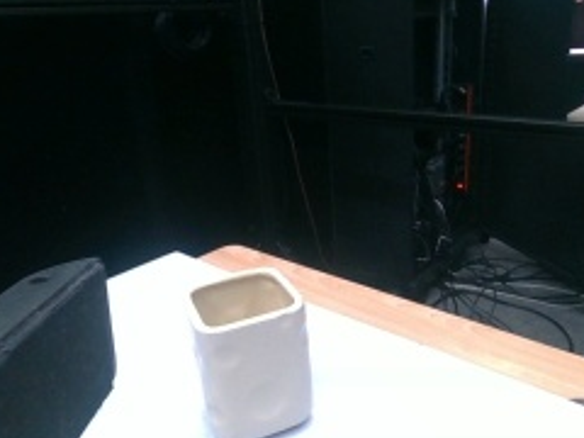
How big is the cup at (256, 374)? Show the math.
Physical size ≈ 12.7 cm
Endpoints: (240, 274), (267, 434)
Apparent size = √((267 - 240)² + (434 - 274)²) = 162 px
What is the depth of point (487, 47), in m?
2.05
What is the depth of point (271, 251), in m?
1.78
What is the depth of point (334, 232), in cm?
171.1
